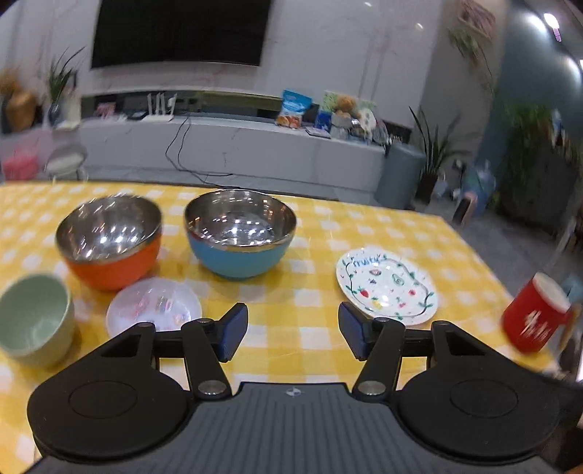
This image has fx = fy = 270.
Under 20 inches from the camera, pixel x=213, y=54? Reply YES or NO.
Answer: NO.
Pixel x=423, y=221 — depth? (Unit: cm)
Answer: 53.8 centimetres.
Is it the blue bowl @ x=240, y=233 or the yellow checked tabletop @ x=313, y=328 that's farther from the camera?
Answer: The blue bowl.
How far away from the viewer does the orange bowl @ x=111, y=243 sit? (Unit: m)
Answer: 0.253 metres.
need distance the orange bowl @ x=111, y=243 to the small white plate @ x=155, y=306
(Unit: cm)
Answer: 9.2 centimetres.
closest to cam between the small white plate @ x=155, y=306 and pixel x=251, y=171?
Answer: The small white plate @ x=155, y=306.
